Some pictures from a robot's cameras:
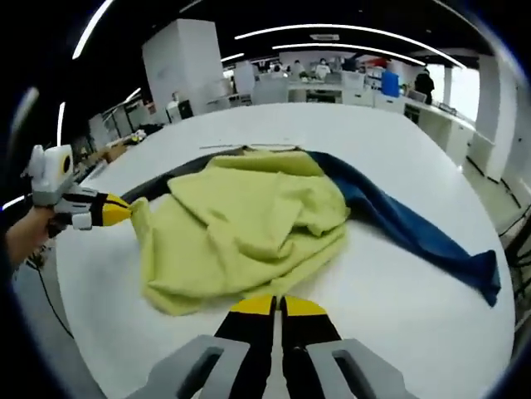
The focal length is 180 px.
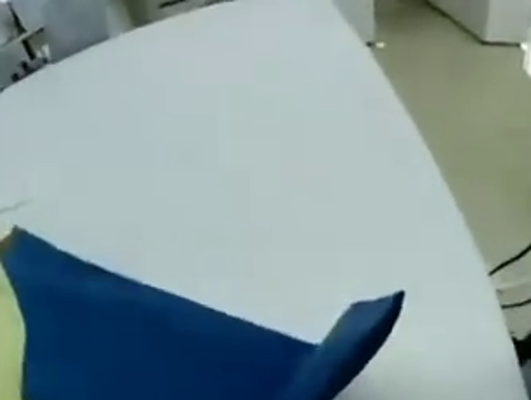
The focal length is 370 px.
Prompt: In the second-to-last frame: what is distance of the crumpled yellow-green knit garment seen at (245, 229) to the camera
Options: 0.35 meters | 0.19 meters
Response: 0.19 meters

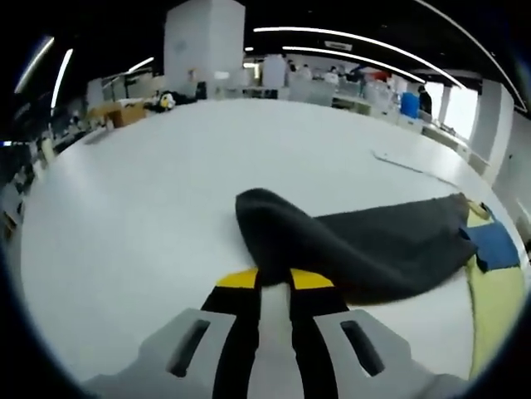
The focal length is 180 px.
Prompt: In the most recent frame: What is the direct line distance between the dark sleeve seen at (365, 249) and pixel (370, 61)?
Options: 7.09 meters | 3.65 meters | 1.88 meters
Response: 7.09 meters

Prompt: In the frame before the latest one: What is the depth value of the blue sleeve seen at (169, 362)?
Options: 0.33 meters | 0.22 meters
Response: 0.22 meters

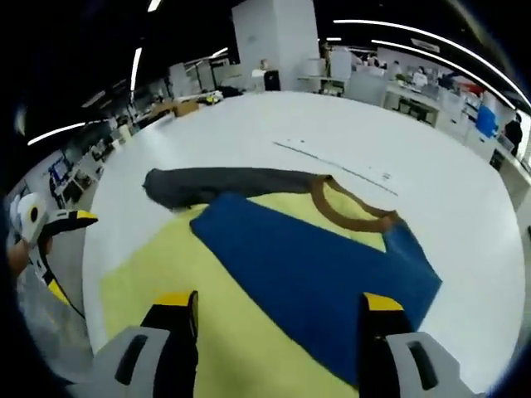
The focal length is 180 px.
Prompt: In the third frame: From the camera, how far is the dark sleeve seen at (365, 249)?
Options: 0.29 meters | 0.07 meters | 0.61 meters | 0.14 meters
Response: 0.14 meters

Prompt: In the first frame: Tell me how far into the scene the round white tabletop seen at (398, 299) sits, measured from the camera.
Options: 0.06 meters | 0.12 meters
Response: 0.12 meters

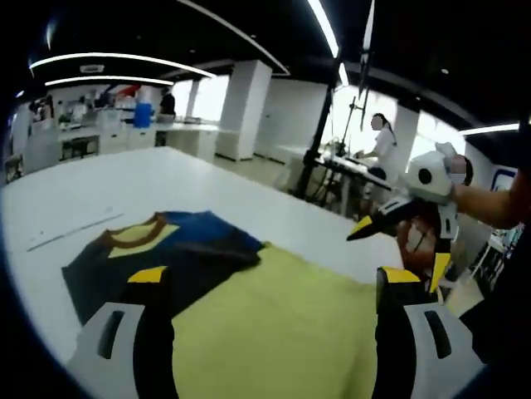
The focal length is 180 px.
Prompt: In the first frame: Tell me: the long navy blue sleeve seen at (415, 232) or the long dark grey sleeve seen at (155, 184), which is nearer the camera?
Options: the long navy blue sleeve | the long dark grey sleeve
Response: the long navy blue sleeve

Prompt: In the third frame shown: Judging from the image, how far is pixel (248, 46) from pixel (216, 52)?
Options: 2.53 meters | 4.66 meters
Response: 4.66 meters

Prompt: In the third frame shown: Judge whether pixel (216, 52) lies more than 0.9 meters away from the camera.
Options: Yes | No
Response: Yes

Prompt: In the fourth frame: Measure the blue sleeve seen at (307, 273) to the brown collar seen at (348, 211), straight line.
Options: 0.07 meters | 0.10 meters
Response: 0.10 meters

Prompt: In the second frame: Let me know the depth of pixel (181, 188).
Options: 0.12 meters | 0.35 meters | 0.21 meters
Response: 0.35 meters

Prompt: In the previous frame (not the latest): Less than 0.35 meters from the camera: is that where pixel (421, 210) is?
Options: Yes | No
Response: Yes

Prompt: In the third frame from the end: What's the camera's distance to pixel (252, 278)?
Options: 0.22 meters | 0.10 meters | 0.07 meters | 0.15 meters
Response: 0.10 meters

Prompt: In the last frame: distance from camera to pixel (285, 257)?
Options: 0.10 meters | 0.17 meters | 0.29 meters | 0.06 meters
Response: 0.29 meters

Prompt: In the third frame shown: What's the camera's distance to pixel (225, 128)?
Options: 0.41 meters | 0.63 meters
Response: 0.41 meters

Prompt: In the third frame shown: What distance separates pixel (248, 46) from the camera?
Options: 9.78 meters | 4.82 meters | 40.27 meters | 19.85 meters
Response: 4.82 meters

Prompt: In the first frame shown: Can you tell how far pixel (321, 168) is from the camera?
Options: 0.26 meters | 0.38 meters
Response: 0.26 meters

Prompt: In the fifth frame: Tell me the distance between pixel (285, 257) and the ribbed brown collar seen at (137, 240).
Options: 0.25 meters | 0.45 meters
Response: 0.25 meters

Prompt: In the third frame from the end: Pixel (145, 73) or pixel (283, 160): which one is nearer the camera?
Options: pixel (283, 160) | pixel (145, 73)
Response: pixel (283, 160)

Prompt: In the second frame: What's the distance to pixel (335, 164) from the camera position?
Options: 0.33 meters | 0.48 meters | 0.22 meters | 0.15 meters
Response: 0.33 meters

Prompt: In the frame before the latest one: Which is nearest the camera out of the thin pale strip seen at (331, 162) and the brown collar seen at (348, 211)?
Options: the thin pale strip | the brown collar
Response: the brown collar

